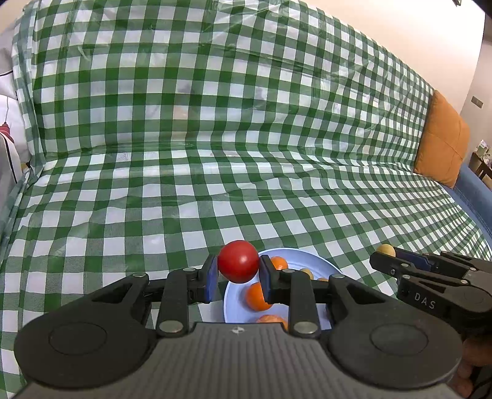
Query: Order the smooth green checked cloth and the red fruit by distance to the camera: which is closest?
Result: The red fruit
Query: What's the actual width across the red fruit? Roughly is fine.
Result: 3 cm
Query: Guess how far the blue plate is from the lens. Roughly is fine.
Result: 34 cm
